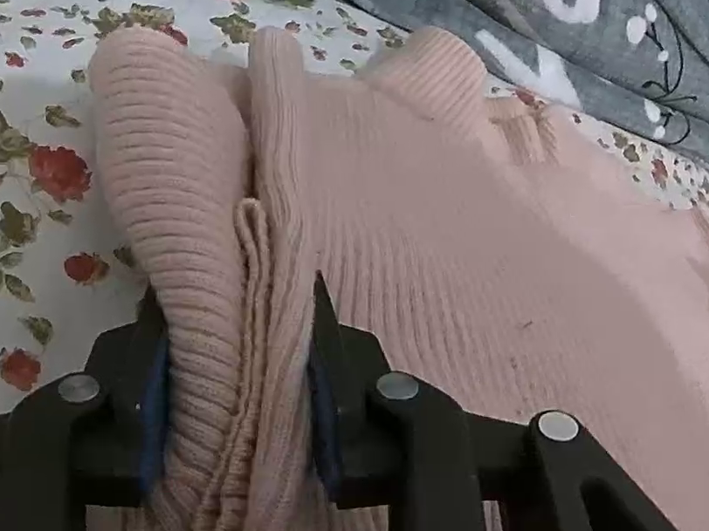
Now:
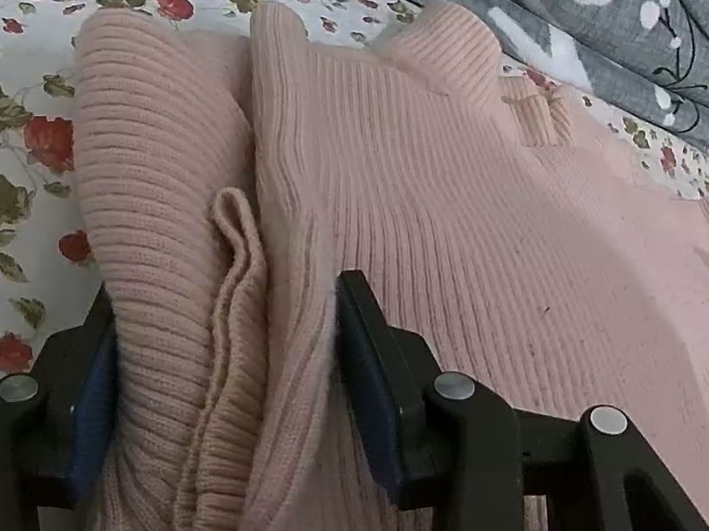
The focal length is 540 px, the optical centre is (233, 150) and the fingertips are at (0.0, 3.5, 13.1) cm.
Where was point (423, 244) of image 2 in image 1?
[408, 262]
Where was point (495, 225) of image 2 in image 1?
[478, 244]
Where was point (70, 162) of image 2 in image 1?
[72, 189]
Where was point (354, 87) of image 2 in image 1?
[343, 113]
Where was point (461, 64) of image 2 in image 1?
[447, 89]
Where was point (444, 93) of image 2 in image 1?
[430, 118]
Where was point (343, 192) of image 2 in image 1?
[331, 211]
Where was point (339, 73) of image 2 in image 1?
[328, 100]
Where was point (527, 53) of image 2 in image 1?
[516, 74]
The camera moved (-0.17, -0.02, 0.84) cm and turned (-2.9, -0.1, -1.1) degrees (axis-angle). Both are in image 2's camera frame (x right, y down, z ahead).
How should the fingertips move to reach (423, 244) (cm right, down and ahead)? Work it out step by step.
In image 1: (408, 262)
Lens distortion: too large to triangulate
Depth: about 14.4 cm
Right of the camera: about 5.4 cm
Down from the camera: about 2.6 cm
From the fingertips = (right, down, depth) - fingertips = (5.4, 2.6, 14.4) - (0.0, 3.5, 13.1) = (5.4, -0.9, 1.3) cm
Between the fingers? no
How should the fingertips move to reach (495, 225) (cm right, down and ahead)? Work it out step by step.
In image 1: (478, 244)
Lens distortion: too large to triangulate
Depth: about 15.8 cm
Right of the camera: about 8.4 cm
Down from the camera: about 2.4 cm
From the fingertips = (right, down, depth) - fingertips = (8.4, 2.4, 15.8) - (0.0, 3.5, 13.1) = (8.4, -1.1, 2.7) cm
Between the fingers? no
